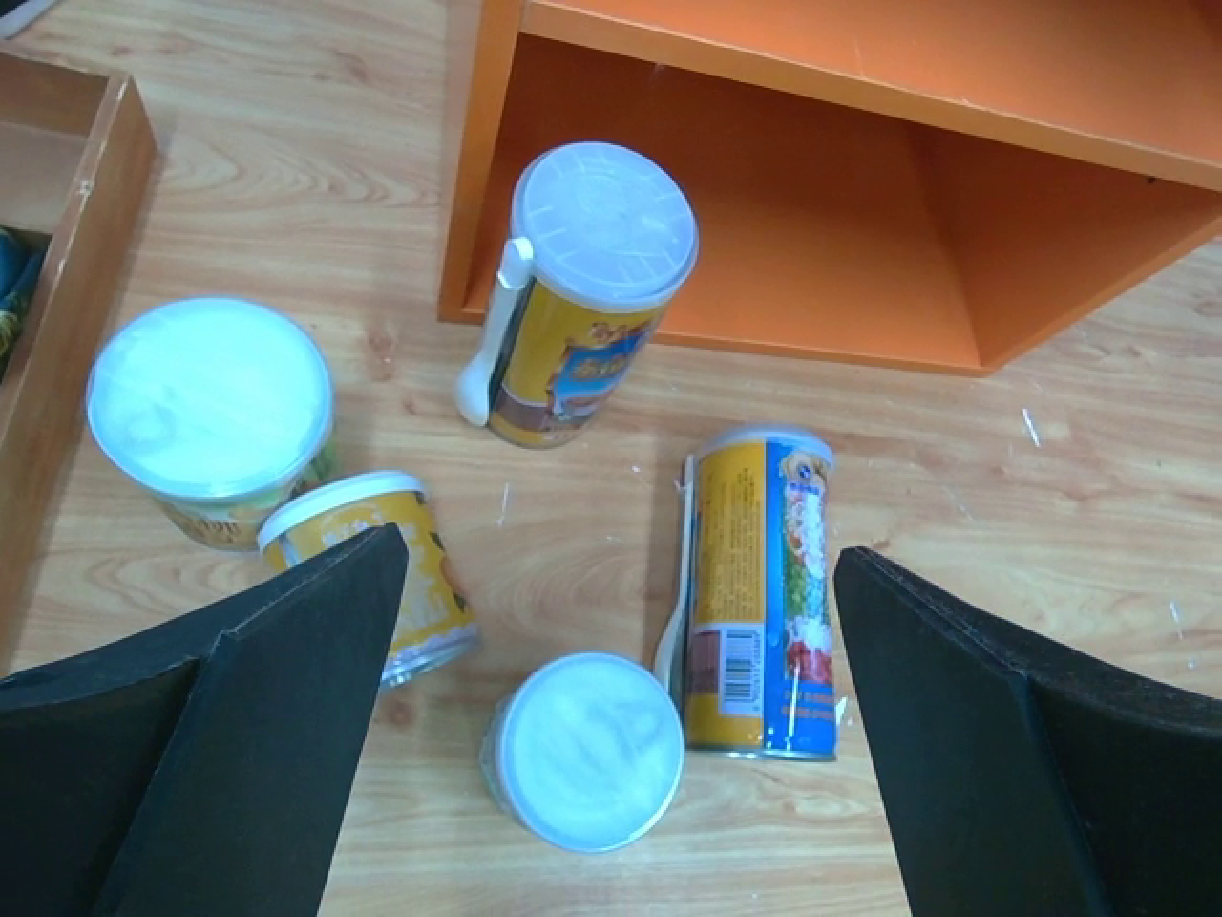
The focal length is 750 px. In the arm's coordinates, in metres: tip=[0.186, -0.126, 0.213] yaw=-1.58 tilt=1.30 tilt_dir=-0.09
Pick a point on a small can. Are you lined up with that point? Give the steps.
Small can: at (753, 581)
Where the gripper would land, going straight down: (483, 684)
Offset right in the picture: about 0.103 m
Offset up in the picture: about 0.042 m
Picture right, in the arm's axes = (cos(yaw), sin(yaw)) = (cos(-1.58), sin(-1.58)) = (-0.009, -1.000)
Picture up, in the arm's axes = (-sin(yaw), cos(yaw)) = (1.000, -0.009)
Move = offset right * picture right + offset up * picture up = 0.103 * (-0.009, -1.000) + 0.042 * (1.000, -0.009) = (0.041, -0.103) m
Goal = tip + move = (0.186, -0.126) + (0.041, -0.103) = (0.227, -0.229) m
Length of the move = sqrt(0.041^2 + (-0.103)^2) = 0.111 m
Lined up (within 0.02 m)? 0.111 >= 0.02, so no
